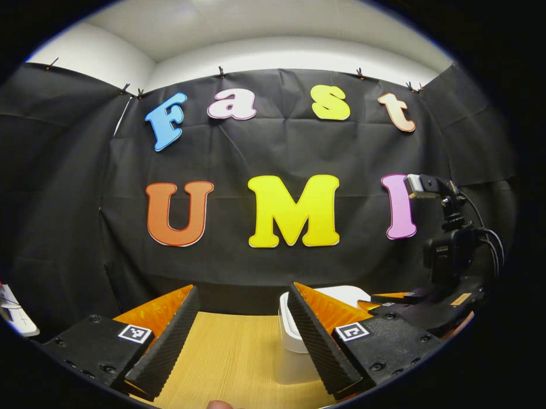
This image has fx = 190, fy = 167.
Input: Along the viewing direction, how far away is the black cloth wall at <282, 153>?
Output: Around 0.582 meters.
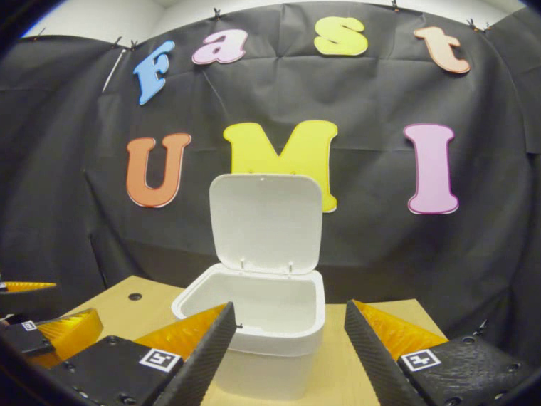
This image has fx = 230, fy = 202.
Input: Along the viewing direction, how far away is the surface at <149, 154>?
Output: Around 0.732 meters.
